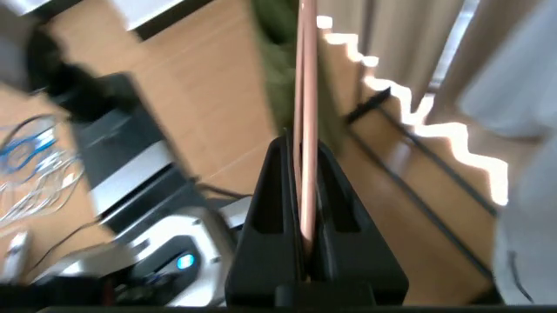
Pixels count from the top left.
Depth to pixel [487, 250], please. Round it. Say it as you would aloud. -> Ninety-one centimetres
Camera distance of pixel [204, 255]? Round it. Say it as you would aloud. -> Thirty-seven centimetres
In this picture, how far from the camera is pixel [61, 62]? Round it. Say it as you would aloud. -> Forty-one centimetres
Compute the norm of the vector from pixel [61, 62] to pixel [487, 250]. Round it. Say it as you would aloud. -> One hundred twenty centimetres
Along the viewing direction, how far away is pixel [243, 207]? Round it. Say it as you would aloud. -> Eighty-four centimetres
